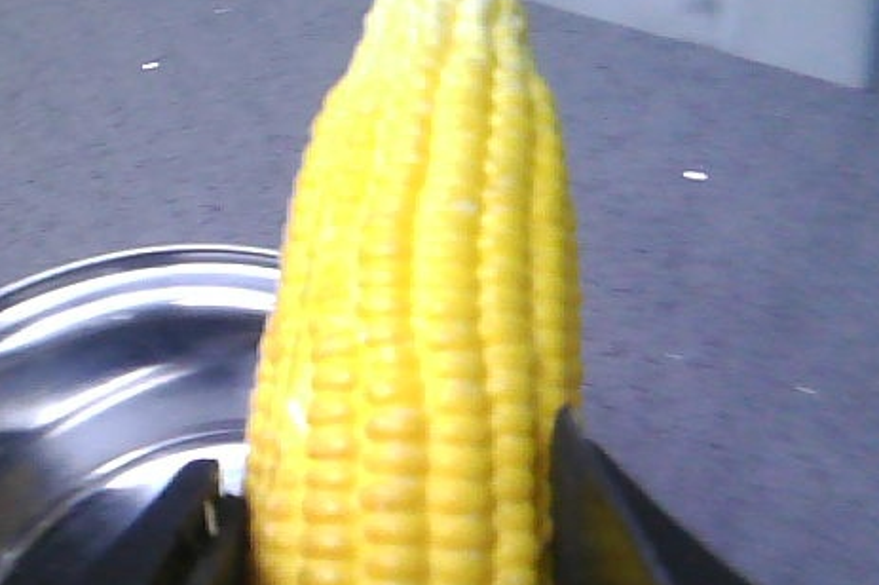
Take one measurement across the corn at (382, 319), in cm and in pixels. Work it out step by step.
Actual size ≈ 3.8 cm
Opposite edges: (270, 319), (578, 320)
Size in pixels = √((578 - 270)² + (320 - 319)²) = 308 px
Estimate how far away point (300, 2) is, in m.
0.64
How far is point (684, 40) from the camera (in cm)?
55.5
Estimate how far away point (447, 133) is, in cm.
11.5
